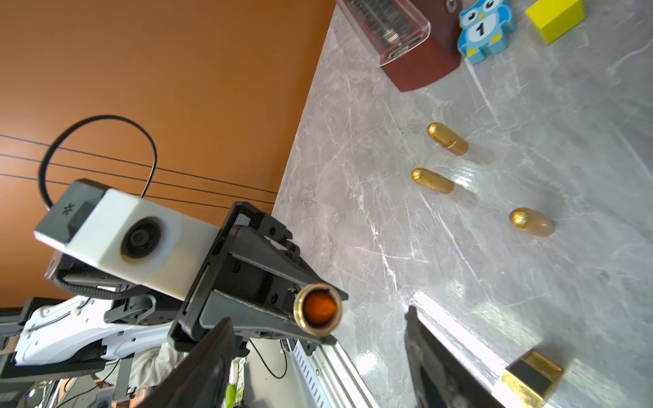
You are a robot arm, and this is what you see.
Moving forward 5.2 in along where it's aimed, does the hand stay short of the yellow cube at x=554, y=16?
yes
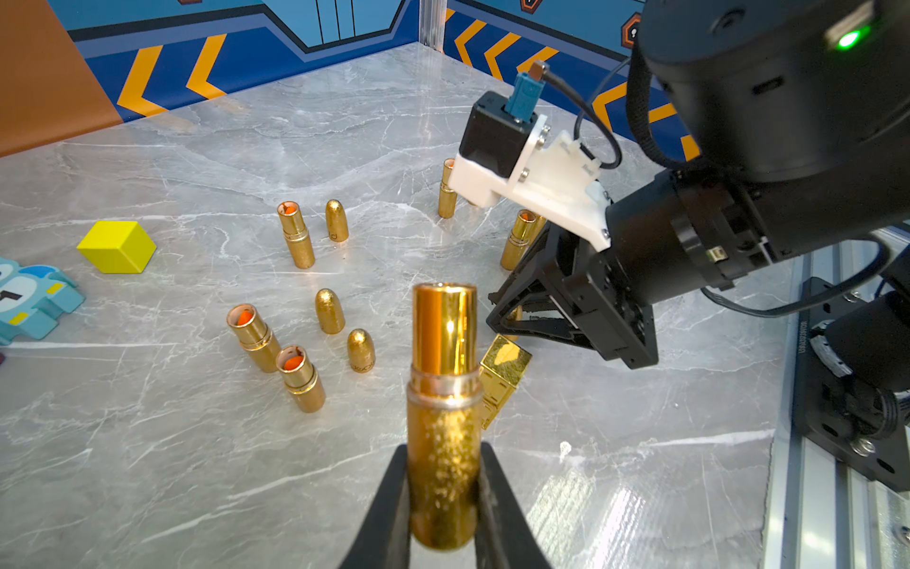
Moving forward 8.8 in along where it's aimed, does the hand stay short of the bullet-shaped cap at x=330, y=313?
no
